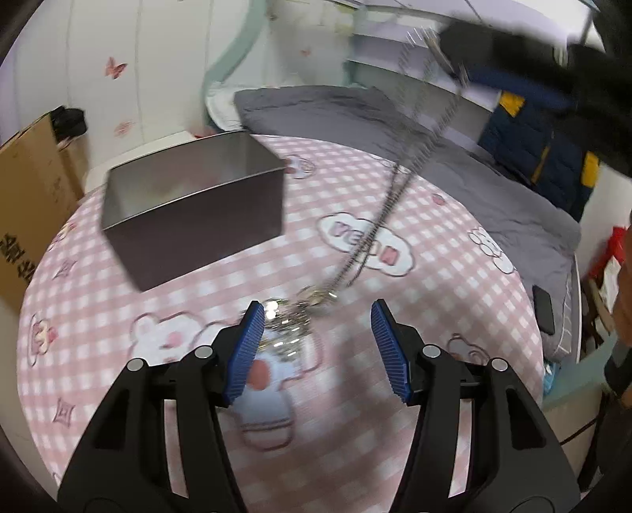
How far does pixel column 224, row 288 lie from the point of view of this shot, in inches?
About 6.6 inches

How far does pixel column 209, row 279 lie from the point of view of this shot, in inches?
About 6.8 inches

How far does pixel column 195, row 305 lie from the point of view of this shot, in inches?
About 6.1 inches

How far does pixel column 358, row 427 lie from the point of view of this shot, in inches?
About 4.4 inches

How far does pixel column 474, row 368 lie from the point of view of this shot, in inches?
About 2.6 inches

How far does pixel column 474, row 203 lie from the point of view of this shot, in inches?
About 27.7 inches

